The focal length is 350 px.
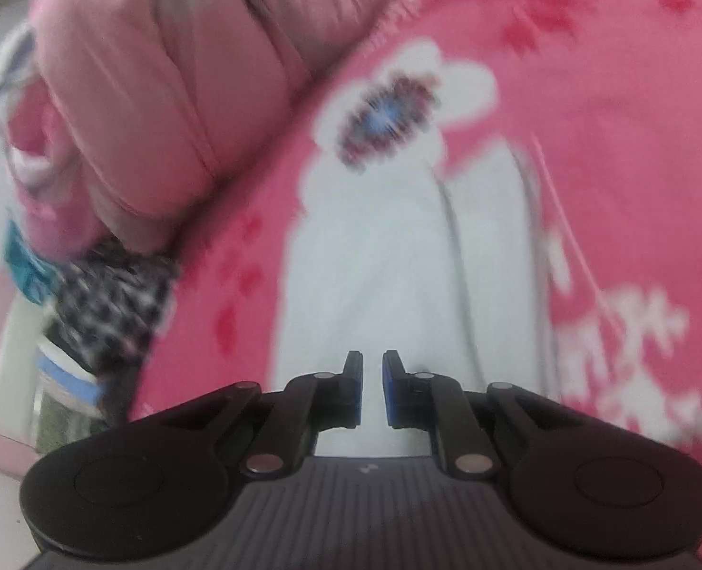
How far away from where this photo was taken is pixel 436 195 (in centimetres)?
21.8

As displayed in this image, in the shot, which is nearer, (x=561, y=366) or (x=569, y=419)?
(x=569, y=419)

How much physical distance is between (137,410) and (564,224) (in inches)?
28.20

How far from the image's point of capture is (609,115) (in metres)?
0.163

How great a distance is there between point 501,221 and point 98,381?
73.4 centimetres

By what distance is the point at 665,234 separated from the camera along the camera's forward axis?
0.409 feet

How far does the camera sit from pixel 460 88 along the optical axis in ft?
0.886

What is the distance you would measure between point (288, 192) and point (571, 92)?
1.062 ft

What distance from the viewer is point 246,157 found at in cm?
55.3

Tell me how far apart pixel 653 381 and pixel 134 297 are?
2.429ft

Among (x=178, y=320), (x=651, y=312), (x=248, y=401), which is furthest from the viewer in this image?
(x=178, y=320)

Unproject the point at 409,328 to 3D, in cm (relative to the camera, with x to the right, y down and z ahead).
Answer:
(3.4, 2.5, 20.4)

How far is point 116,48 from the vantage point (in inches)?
12.13

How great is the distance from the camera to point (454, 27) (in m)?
0.307

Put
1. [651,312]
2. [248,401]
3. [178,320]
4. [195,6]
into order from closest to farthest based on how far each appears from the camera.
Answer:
[248,401]
[651,312]
[195,6]
[178,320]

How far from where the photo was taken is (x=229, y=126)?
483 mm

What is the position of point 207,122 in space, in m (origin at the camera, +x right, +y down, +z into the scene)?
(-0.216, -0.239, 0.457)

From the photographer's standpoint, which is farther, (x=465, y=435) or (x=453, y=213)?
(x=453, y=213)

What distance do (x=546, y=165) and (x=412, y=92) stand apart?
184mm

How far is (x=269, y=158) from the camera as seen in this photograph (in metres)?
0.491

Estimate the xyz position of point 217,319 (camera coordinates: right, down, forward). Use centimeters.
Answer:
(-17.1, 4.5, 43.1)

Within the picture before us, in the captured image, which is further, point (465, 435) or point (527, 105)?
point (527, 105)

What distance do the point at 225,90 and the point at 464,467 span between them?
1.734 feet
